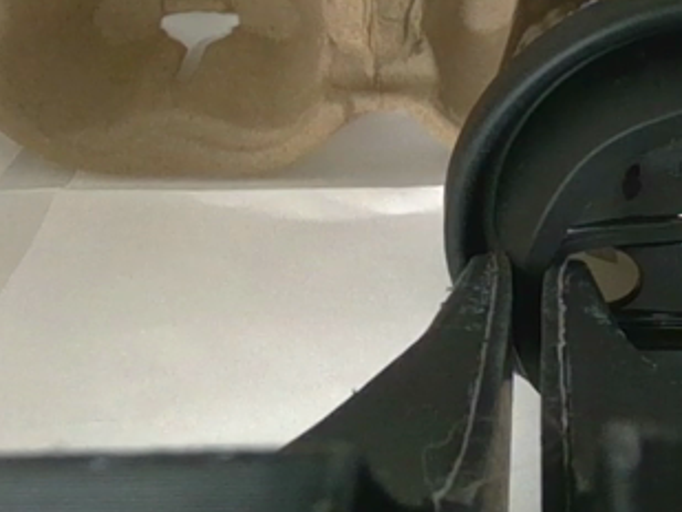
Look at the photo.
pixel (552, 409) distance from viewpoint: 8.5 centimetres
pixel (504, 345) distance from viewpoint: 10.4 centimetres
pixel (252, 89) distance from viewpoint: 26.9 centimetres
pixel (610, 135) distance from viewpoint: 12.6 centimetres
